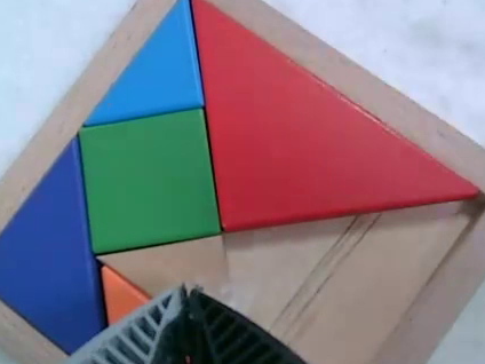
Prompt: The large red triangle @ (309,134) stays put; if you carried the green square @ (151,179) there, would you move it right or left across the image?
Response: Right

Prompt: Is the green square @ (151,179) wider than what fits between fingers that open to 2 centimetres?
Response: Yes

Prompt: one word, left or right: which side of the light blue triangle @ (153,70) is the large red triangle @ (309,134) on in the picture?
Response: Right

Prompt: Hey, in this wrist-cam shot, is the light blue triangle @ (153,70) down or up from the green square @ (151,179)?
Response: Up

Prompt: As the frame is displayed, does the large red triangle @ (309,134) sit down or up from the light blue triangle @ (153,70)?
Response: Down

